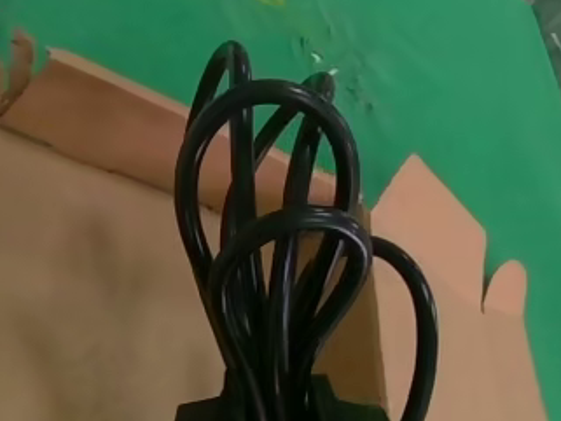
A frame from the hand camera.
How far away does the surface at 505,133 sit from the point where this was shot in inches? approx. 24.6 in
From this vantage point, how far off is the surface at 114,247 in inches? approx. 11.9 in
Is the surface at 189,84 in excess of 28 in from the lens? nope
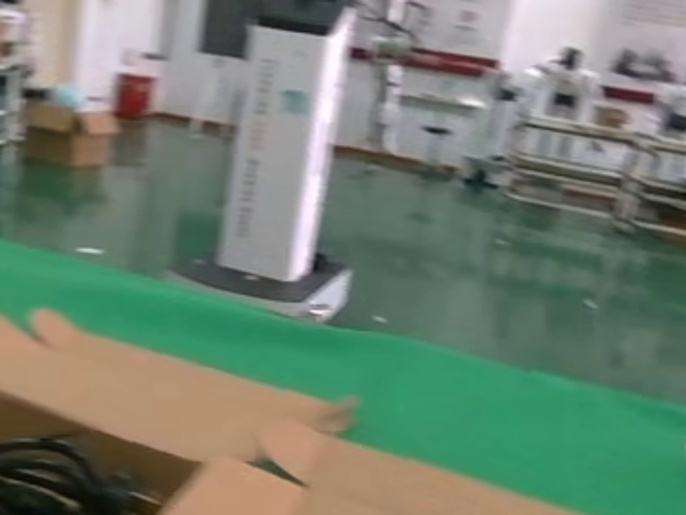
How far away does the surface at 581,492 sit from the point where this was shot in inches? approx. 21.8 in
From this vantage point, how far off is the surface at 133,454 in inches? approx. 16.4 in
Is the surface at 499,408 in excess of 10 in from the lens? yep
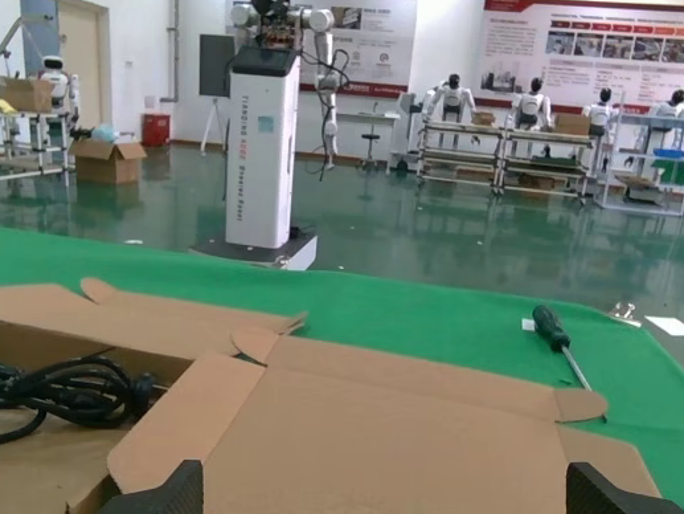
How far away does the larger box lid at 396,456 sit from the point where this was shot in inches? approx. 13.4 in
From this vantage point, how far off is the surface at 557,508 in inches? approx. 12.2 in
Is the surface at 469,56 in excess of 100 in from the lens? yep
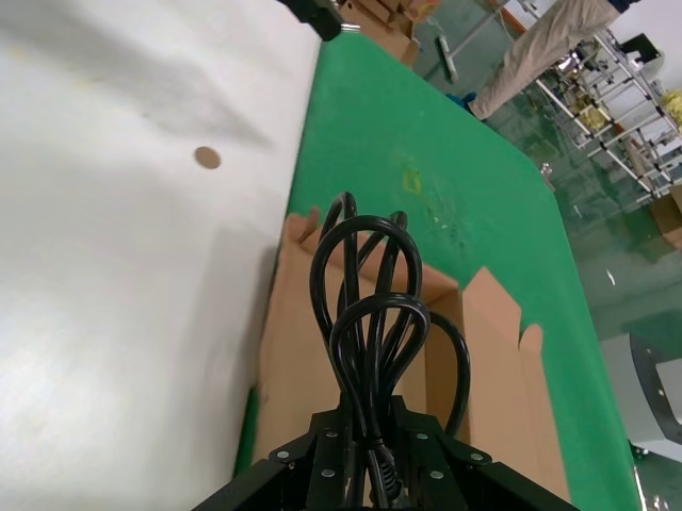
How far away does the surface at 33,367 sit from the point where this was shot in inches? approx. 10.1 in
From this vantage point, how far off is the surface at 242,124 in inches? approx. 18.0 in
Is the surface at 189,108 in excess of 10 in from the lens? yep
